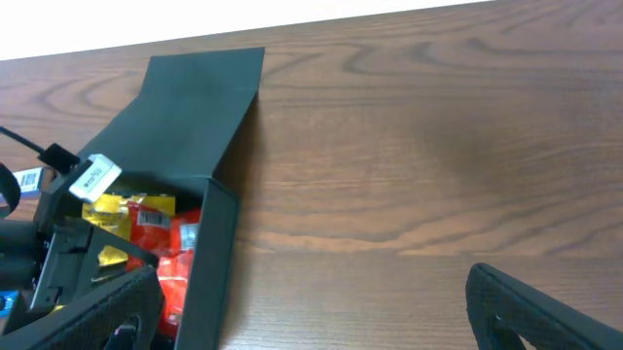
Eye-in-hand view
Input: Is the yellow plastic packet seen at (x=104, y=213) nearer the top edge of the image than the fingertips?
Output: Yes.
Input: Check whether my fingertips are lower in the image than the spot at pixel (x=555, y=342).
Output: No.
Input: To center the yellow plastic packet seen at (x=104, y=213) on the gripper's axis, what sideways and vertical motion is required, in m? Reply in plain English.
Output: The alignment correction needed for the yellow plastic packet seen at (x=104, y=213) in the gripper frame is 0.259 m left and 0.139 m down.
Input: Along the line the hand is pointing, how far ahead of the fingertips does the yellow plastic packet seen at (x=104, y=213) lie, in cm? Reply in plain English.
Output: The along-axis distance from the fingertips to the yellow plastic packet seen at (x=104, y=213) works out to 26.5 cm.
